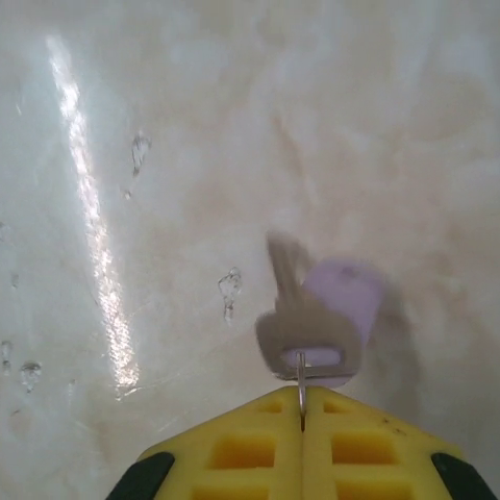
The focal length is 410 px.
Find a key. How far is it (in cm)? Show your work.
Position in the image: (300, 323)
Endpoints: (260, 348), (318, 300)
Size in the image = √((318 - 260)² + (348 - 300)²) = 75 px
Real size ≈ 2.4 cm
Depth = focal length · real size / size in the image = 410 · 2.4 / 75 = 13.1 cm
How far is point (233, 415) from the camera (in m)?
0.08
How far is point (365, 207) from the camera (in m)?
0.13
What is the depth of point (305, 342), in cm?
13.2
